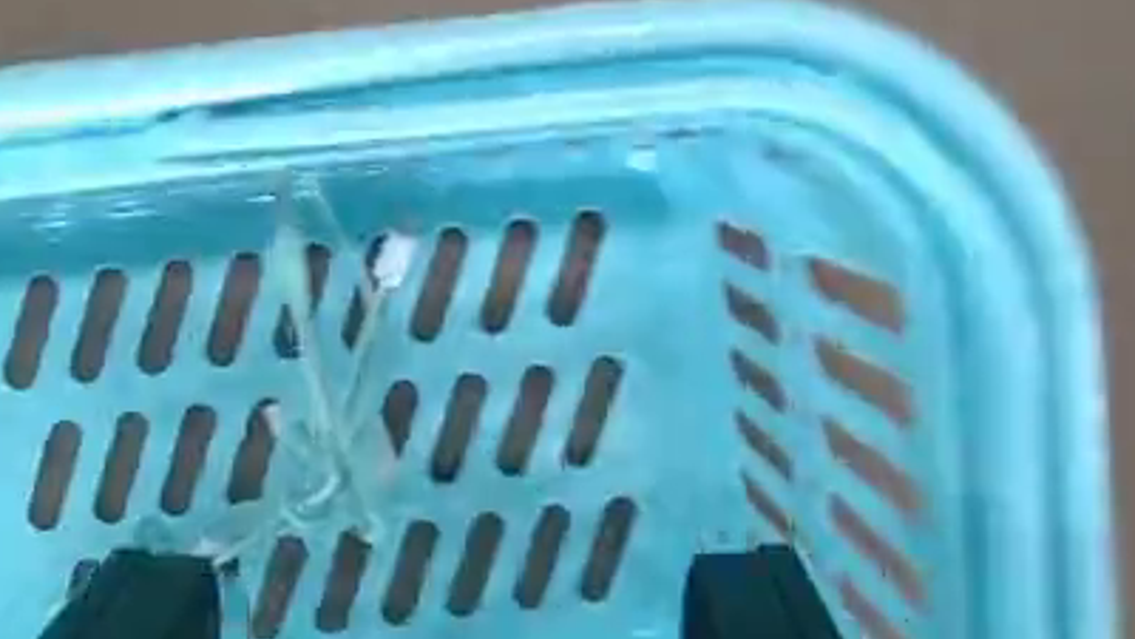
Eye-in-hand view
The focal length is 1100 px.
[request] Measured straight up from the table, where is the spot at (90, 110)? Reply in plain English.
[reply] Its height is 6.9 in.
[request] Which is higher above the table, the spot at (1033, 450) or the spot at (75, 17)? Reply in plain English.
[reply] It's the spot at (1033, 450).
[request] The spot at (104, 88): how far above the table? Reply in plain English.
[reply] Its height is 6.9 in.
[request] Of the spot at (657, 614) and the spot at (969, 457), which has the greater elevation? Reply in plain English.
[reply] It's the spot at (969, 457).
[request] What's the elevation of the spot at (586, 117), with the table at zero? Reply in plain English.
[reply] It's 7.0 in up.
